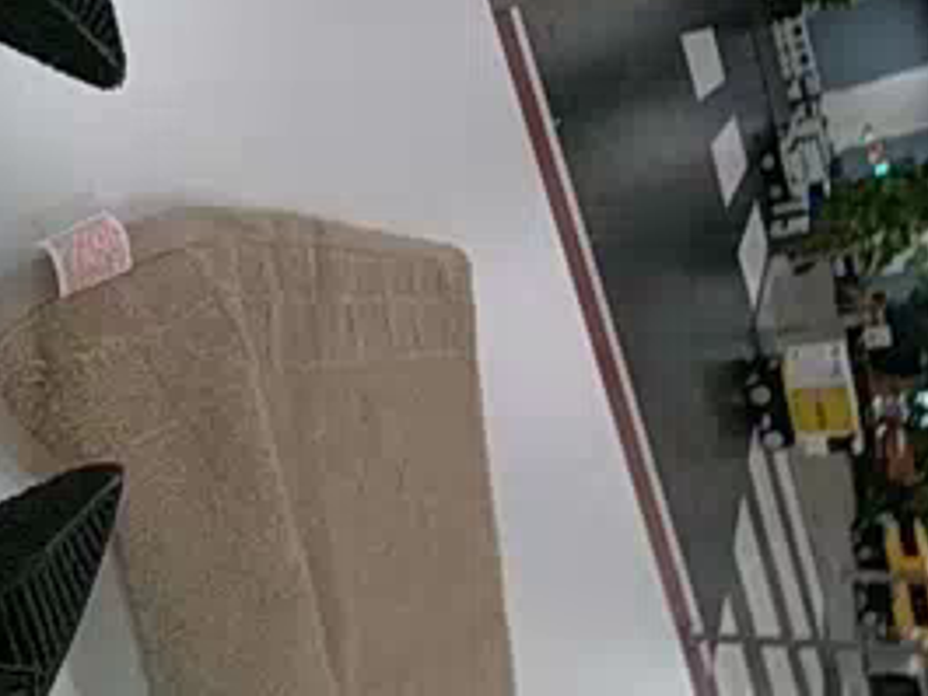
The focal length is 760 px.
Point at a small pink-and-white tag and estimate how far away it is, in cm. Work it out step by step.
Pixel: (85, 250)
Edge pixels: (54, 265), (126, 239)
Apparent size = sqrt((126 - 54)^2 + (265 - 239)^2) = 77 px
Real size: about 2.8 cm
Distance from the camera = focal length * real size / apparent size = 760 * 2.8 / 77 = 27.6 cm
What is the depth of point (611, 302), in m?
3.32
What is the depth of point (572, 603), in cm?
53.9
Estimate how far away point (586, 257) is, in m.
3.15
